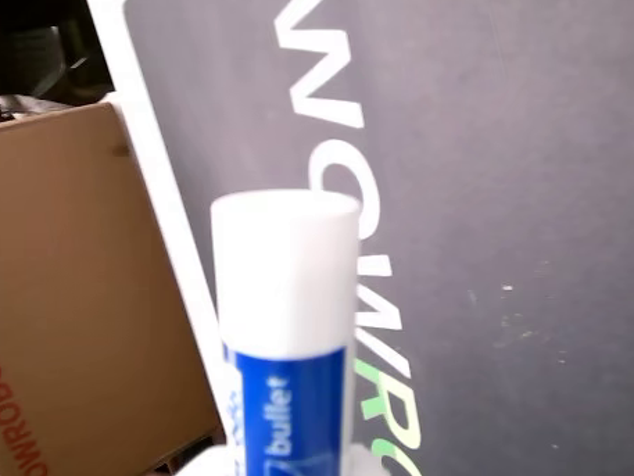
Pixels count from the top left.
**Where in the image can you see the blue marker? (Use none if it's out of view.)**
x=283, y=358

**Does the camera see the point at x=329, y=415 from a shorter distance than the cardboard box located at x=21, y=317? (yes/no)
(Use none if it's out of view.)**
yes

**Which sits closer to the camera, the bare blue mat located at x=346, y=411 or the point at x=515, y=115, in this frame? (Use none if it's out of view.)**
none

